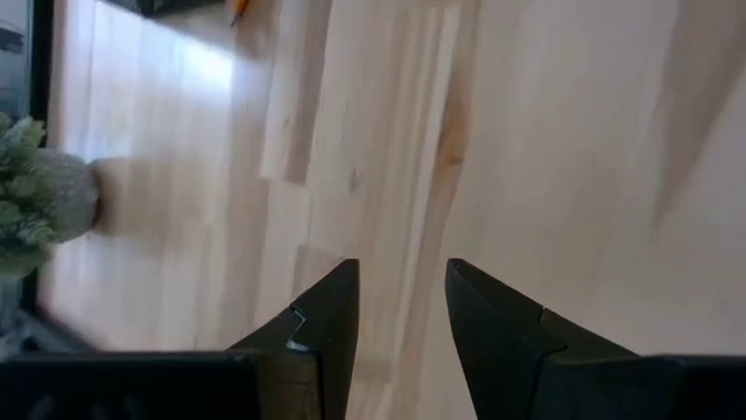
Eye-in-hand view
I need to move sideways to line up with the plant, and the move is 0.30 m left.
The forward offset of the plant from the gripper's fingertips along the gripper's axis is 0.20 m.
